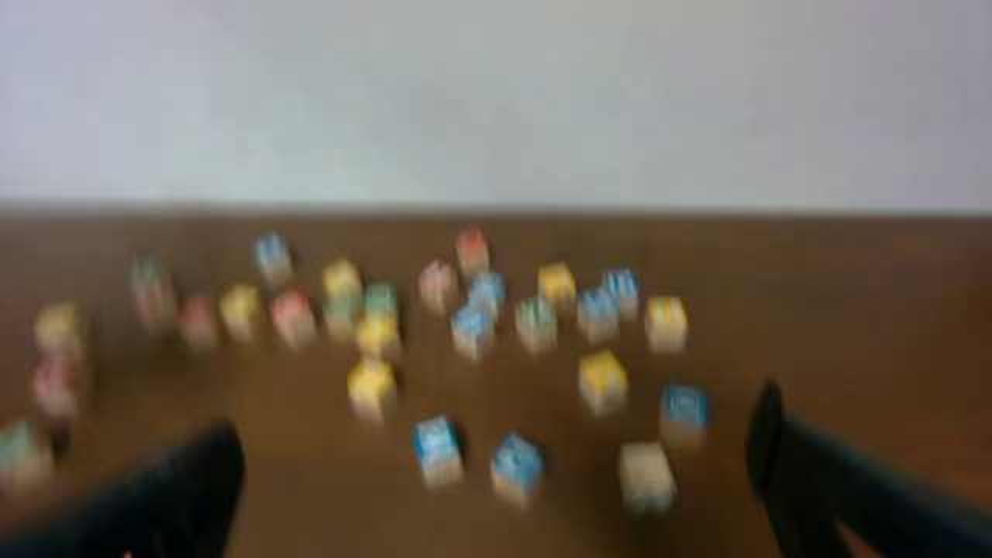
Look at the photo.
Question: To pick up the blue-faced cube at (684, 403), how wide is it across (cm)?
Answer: 3 cm

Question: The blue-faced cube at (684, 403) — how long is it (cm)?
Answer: 5 cm

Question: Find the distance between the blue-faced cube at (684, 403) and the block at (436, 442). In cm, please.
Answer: 20 cm

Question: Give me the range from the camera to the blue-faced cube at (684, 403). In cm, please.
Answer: 40 cm

